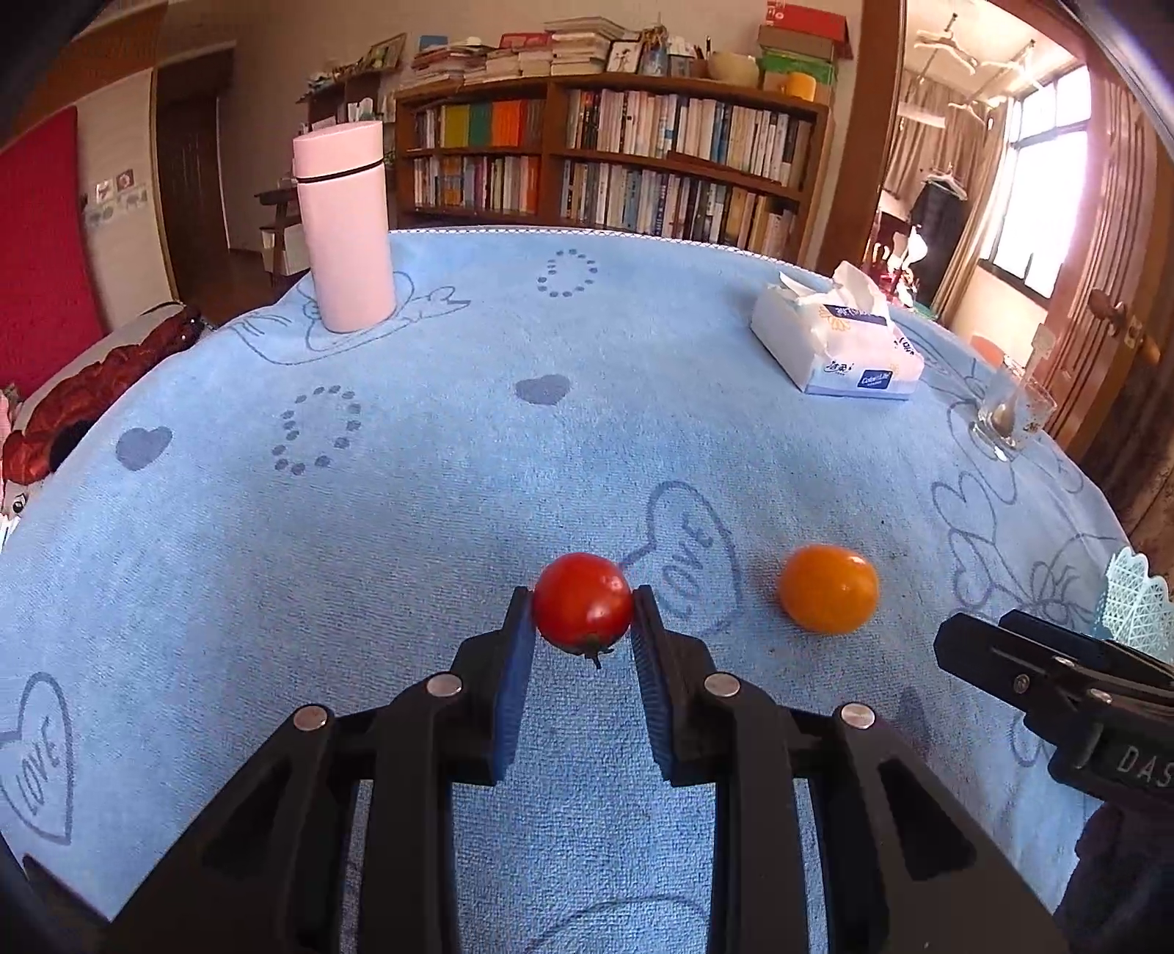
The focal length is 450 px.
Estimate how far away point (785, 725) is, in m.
0.068
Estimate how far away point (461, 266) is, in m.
0.362
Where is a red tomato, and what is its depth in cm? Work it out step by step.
Position in the image: (584, 604)
Edges: (537, 581), (628, 626)
Span in the image = √((628 − 537)² + (626 − 581)²) = 102 px
Physical span ≈ 2.6 cm
Distance from the camera = focal length × physical span / span in the image = 450 × 2.6 / 102 = 11.5 cm
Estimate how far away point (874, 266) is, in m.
2.268
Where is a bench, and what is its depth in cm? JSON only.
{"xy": [441, 478], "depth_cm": 19.6}
